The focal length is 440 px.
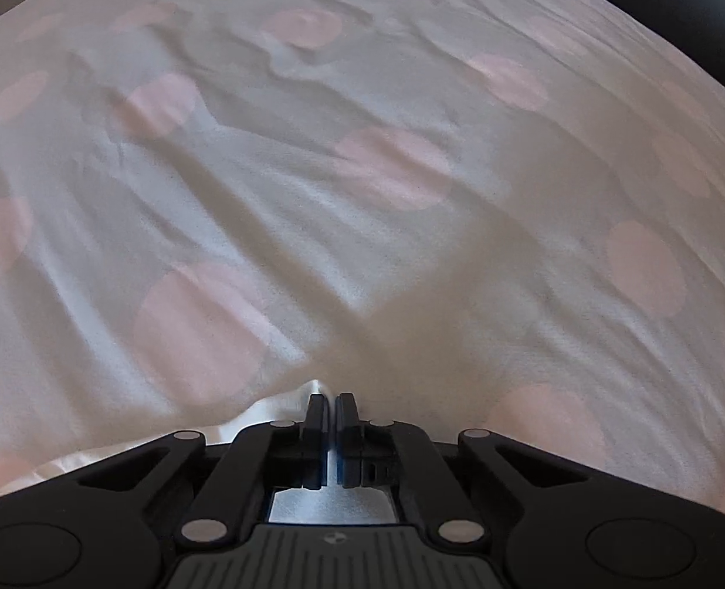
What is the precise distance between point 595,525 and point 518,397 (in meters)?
0.144

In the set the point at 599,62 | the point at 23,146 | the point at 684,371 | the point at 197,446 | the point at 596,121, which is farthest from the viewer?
the point at 599,62

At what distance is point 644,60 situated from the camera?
1.319 feet

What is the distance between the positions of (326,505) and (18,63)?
0.506 metres

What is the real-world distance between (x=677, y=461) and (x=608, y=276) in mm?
118

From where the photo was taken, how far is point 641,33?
0.453m

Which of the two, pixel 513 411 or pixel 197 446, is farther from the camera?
pixel 513 411

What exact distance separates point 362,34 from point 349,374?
0.288m

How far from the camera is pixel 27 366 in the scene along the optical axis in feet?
0.587

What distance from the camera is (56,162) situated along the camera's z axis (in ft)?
0.797

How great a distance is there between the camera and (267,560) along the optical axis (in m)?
0.054

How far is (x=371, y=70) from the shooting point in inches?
11.84

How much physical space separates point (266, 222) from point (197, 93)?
0.442 feet

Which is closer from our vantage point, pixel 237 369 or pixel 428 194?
pixel 237 369

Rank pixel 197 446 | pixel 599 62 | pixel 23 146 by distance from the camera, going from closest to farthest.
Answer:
pixel 197 446
pixel 23 146
pixel 599 62

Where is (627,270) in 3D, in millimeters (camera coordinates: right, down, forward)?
(166, -15, 239)

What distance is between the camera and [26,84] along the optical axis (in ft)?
0.957

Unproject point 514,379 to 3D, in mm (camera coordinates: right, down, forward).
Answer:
(73, 41, 201)

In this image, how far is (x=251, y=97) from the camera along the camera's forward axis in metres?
0.276

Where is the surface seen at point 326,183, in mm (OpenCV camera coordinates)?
(-20, -63, 243)

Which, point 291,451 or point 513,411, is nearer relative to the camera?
point 291,451

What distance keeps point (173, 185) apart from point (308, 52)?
0.531 ft

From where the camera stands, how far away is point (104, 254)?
0.695 feet
